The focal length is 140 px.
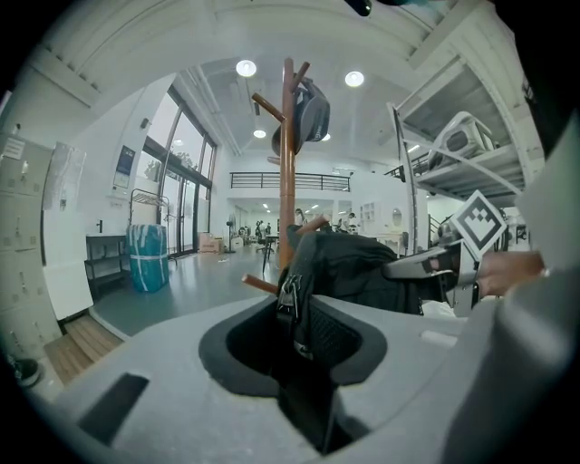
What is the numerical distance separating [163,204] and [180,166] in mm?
1248

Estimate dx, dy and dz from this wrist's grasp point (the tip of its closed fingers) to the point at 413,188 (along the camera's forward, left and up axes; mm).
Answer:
(467, -662, 273)

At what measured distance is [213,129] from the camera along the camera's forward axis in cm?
389.8

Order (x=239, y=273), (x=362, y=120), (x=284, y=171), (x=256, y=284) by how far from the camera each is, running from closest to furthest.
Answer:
(x=256, y=284)
(x=284, y=171)
(x=239, y=273)
(x=362, y=120)

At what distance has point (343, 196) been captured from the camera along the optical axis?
5.953 m

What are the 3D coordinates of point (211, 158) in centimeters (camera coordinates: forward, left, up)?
(479.8, 319.9, 292.6)

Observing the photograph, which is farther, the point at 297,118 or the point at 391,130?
the point at 391,130

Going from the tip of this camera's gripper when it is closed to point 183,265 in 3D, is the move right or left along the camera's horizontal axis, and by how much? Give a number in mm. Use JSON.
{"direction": "left", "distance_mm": 2419}

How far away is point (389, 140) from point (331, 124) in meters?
2.825

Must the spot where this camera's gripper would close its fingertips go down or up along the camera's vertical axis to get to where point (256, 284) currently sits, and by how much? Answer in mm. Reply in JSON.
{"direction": "down", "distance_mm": 47}

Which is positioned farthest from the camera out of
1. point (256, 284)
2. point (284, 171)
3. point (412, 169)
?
point (412, 169)

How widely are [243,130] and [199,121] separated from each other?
1.776 meters

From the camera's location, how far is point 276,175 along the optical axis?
20.271 feet

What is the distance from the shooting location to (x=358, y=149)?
574.5cm

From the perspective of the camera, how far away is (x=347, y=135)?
16.370 ft

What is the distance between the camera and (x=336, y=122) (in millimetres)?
4417

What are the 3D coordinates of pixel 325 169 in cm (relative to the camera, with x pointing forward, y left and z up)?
(587.5, -164.2, 273.1)

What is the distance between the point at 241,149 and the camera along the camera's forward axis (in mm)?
5995

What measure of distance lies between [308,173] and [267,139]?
2.423 meters

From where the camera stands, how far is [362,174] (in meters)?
5.306

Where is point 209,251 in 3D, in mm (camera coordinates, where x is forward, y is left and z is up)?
(4075, 2609, -719)

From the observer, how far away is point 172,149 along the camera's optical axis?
8.603 ft

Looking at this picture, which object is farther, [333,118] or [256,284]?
[333,118]

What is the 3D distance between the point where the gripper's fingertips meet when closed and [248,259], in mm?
3818

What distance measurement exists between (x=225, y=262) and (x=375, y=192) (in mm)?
5645

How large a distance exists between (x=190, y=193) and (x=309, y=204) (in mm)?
4587

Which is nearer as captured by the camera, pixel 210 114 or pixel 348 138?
pixel 210 114
